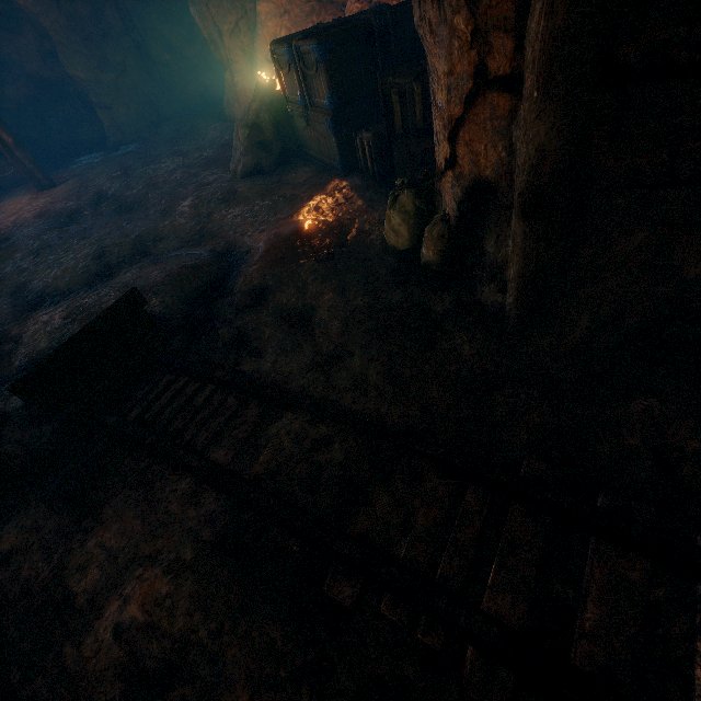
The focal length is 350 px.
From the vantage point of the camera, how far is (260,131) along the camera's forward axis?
7102 mm

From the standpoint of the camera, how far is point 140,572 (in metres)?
2.12

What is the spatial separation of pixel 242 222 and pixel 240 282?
1.95m

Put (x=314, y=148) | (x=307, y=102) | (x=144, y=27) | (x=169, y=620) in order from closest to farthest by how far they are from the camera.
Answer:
(x=169, y=620) → (x=307, y=102) → (x=314, y=148) → (x=144, y=27)

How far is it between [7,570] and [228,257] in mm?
3887

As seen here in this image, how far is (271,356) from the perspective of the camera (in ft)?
10.8

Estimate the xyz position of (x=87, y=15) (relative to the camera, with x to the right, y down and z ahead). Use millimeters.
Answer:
(-8696, -11046, 11570)

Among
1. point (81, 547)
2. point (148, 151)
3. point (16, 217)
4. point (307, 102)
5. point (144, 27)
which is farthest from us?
point (144, 27)

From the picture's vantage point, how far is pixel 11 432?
128 inches

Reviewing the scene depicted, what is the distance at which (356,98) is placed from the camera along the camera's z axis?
5.39 m

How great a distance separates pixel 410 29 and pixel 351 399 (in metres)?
5.82

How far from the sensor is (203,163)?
8.84 metres

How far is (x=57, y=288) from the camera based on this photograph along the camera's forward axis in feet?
18.3

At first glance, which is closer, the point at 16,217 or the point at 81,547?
the point at 81,547

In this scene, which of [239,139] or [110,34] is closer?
[239,139]

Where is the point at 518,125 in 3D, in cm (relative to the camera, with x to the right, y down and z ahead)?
(92, -123, 191)

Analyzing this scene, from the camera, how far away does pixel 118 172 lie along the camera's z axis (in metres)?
10.2

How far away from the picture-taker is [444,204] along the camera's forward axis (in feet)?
10.9

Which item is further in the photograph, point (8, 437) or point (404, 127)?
point (404, 127)

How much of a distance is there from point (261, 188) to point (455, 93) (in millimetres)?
4810

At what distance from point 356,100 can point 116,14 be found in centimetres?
1371

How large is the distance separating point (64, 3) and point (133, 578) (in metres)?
16.9

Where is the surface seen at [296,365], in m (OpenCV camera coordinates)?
(-0.48, 0.13, 3.09)
